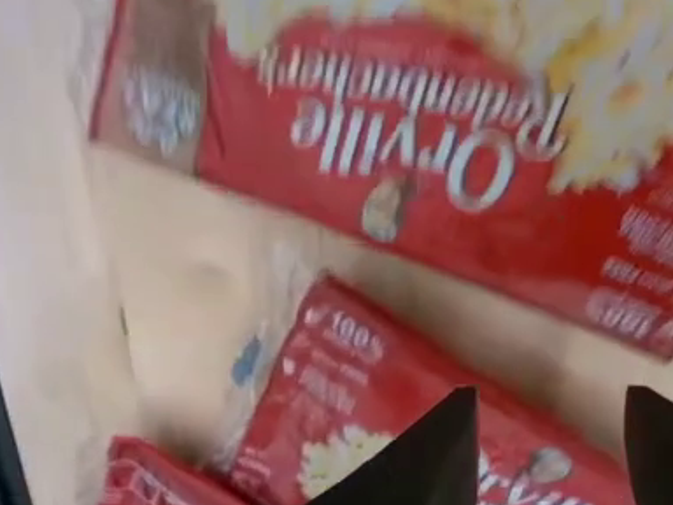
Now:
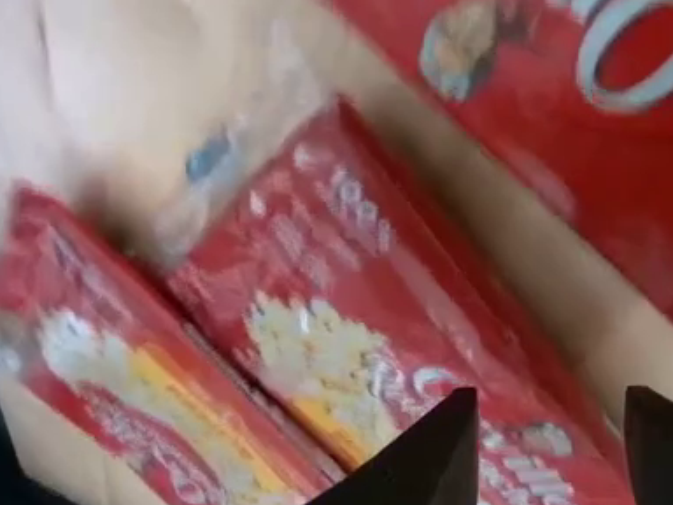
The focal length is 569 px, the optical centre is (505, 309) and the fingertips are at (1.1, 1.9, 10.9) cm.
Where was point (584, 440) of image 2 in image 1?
[583, 457]
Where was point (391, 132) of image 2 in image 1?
[366, 287]
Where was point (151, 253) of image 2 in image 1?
[216, 457]
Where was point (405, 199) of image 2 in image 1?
[384, 315]
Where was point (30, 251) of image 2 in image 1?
[123, 494]
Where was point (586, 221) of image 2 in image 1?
[499, 278]
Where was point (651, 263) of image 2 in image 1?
[549, 289]
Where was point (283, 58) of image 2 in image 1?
[284, 261]
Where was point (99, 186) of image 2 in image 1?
[167, 425]
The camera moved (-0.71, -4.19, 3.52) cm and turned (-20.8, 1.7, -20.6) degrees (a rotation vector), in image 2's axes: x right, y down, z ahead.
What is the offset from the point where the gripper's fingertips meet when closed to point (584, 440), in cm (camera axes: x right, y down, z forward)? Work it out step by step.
Match in image 1: (583, 457)
Lens distortion: small
Corrected for the turn = (583, 457) rotated by (20.8, -1.7, 20.6) degrees = (545, 265)
Shift in y = 265 - 440 = -175 px
Pixels from centre = 265 - 309 = -44 px
Depth = (focal length * move down - pixels from centre * move ahead) / shift = (569 * (-4.19) - (-44) * 3.52) / (-175) = (-2384.11 - (-154.88)) / (-175) = -2229.23 / (-175) = 12.7 cm
Right of the camera = (x - centre x) * depth / focal length = (584 - 505) * 12.7 / 569 = 1.8 cm
Down from the camera = (y - centre y) * depth / focal length = (440 - 309) * 12.7 / 569 = 2.9 cm
From the fingertips = (right, down, depth) - fingertips = (1.8, 2.9, 12.7) - (1.1, 1.9, 10.9) = (0.7, 1.0, 1.8) cm
Between the fingers? maybe
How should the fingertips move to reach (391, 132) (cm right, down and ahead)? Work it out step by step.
Match in image 1: (366, 287)
Lens distortion: small
Corrected for the turn = (366, 287) rotated by (20.8, -1.7, 20.6) degrees = (391, 12)
Shift in y = 12 - 132 = -120 px
Pixels from centre = 12 - 309 = -297 px
Depth = (focal length * move down - pixels from centre * move ahead) / shift = (569 * (-4.19) - (-297) * 3.52) / (-120) = (-2384.11 - (-1045.44)) / (-120) = -1338.67 / (-120) = 11.2 cm
Right of the camera = (x - centre x) * depth / focal length = (391 - 505) * 11.2 / 569 = -2.2 cm
Down from the camera = (y - centre y) * depth / focal length = (132 - 309) * 11.2 / 569 = -3.5 cm
From the fingertips = (right, down, depth) - fingertips = (-2.2, -3.5, 11.2) - (1.1, 1.9, 10.9) = (-3.3, -5.4, 0.3) cm
Between the fingers? no
